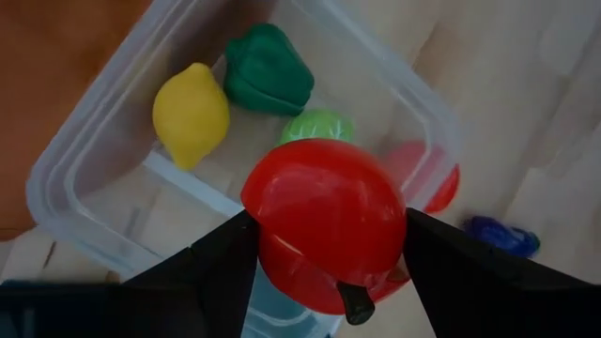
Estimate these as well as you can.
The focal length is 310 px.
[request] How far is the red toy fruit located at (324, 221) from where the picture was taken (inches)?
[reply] 3.2 in
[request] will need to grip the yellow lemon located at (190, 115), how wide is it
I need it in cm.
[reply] 4.4 cm
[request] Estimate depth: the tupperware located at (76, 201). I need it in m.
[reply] 0.150 m
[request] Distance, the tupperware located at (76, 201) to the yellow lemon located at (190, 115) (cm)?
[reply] 7.0 cm
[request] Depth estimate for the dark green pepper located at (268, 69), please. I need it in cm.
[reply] 16.9 cm
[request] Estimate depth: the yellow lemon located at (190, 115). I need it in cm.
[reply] 16.7 cm
